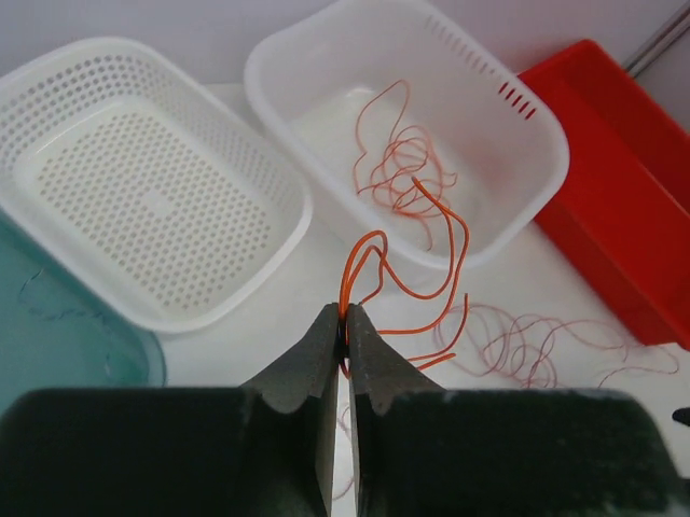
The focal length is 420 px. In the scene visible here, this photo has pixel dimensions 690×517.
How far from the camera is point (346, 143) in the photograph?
0.61m

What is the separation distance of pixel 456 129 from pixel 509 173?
10.1 cm

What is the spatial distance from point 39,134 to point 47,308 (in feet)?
0.71

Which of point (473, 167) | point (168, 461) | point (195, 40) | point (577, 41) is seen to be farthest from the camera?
point (577, 41)

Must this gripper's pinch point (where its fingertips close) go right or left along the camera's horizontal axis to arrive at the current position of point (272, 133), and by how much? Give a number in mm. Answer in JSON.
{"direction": "left", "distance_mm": 75}

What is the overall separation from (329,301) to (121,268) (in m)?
0.24

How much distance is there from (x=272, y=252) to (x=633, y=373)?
51.5cm

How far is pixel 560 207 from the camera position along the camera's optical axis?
0.56 metres

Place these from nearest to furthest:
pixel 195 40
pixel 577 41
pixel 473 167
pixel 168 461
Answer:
1. pixel 168 461
2. pixel 195 40
3. pixel 473 167
4. pixel 577 41

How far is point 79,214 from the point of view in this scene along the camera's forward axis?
497 millimetres

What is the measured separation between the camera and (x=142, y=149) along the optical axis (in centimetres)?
54.3

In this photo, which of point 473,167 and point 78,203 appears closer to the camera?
point 78,203

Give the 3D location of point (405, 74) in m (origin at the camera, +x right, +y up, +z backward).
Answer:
(0.083, 0.273, -0.603)

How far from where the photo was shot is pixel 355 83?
2.065 feet

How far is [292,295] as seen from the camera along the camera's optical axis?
1.707 feet

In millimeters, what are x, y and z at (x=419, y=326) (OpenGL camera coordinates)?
(92, -78, -538)

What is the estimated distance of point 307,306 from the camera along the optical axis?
52.0cm

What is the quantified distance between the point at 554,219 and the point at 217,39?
51.4 centimetres

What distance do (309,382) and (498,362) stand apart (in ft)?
1.69

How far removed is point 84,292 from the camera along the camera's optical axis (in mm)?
446

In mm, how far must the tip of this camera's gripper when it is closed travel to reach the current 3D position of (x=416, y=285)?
414

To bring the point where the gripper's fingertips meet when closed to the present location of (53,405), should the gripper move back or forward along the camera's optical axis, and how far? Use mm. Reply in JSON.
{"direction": "back", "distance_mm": 116}

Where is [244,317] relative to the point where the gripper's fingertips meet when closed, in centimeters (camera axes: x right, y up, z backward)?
(-12.1, -4.4, -35.0)

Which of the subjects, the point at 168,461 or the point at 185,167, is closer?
the point at 168,461

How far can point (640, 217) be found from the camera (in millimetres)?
673

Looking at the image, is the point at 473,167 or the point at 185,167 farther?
the point at 473,167

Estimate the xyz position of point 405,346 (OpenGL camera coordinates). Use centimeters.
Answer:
(7.2, -10.1, -52.5)
